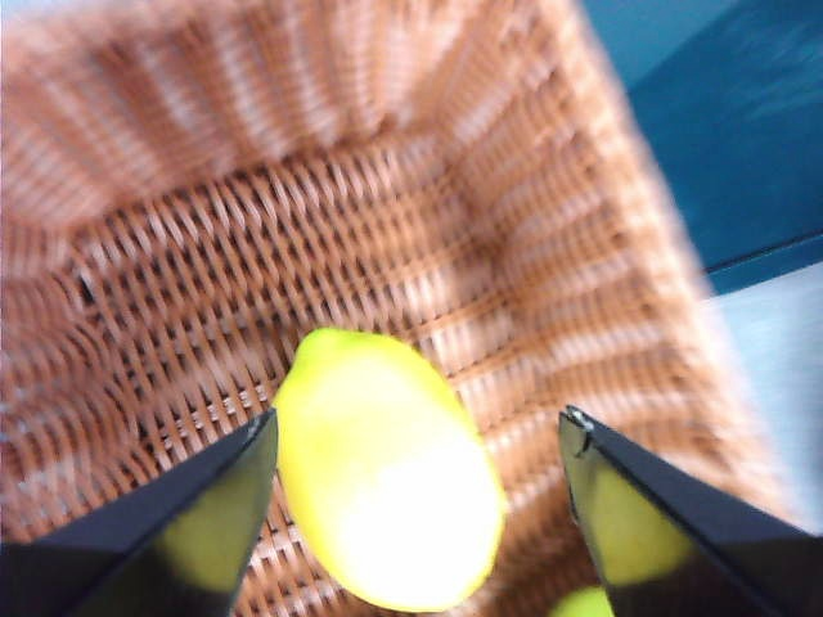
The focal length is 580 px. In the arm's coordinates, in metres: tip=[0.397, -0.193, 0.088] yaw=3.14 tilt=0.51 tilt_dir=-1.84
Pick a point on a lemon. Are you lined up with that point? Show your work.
Lemon: at (387, 477)
Where the gripper would land: (392, 413)
Gap right in the picture ≈ -0.010 m
Gap up in the picture ≈ -0.005 m
Picture right, in the arm's axes = (cos(yaw), sin(yaw)) = (cos(3.14), sin(3.14)) = (-1.000, 0.002)
Picture up, in the arm's axes = (-sin(yaw), cos(yaw)) = (-0.002, -1.000)
Move = gap right × picture right + gap up × picture up = -0.010 × (-1.000, 0.002) + (-0.005) × (-0.002, -1.000) = (0.010, 0.005) m
Target = tip + move = (0.397, -0.193) + (0.010, 0.005) = (0.407, -0.188) m
Distance to move = √(0.010² + 0.005²) = 0.011 m
Lined up (within 0.02 m)? 0.011 < 0.02, so yes
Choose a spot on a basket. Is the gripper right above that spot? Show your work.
Basket: at (425, 257)
Where the gripper would land: (392, 413)
Gap right in the picture ≈ 0.012 m
Gap up in the picture ≈ 0.056 m
Picture right, in the arm's axes = (cos(yaw), sin(yaw)) = (cos(3.14), sin(3.14)) = (-1.000, 0.002)
Picture up, in the arm's axes = (-sin(yaw), cos(yaw)) = (-0.002, -1.000)
Move = gap right × picture right + gap up × picture up = 0.012 × (-1.000, 0.002) + 0.056 × (-0.002, -1.000) = (-0.012, -0.056) m
Target = tip + move = (0.397, -0.193) + (-0.012, -0.056) = (0.385, -0.249) m
Distance to move = √((-0.012)² + (-0.056)²) = 0.057 m
Lined up (within 0.02 m)? 0.057 ≥ 0.02, so no
